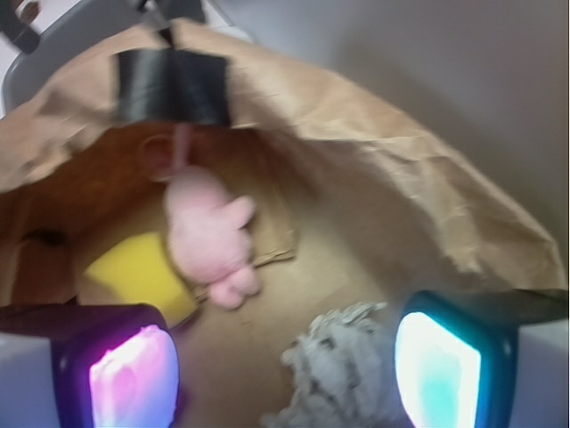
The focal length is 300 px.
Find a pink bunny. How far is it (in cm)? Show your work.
Location: (208, 240)
Endpoints: (169, 227), (253, 202)
Apparent size = √((253 − 169)² + (227 − 202)²) = 88 px
Physical size ≈ 4.5 cm
Distance from the camera = focal length × physical size / apparent size = 300 × 4.5 / 88 = 15.3 cm
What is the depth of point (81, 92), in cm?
9.0
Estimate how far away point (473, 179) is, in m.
0.08
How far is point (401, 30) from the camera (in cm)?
19.3
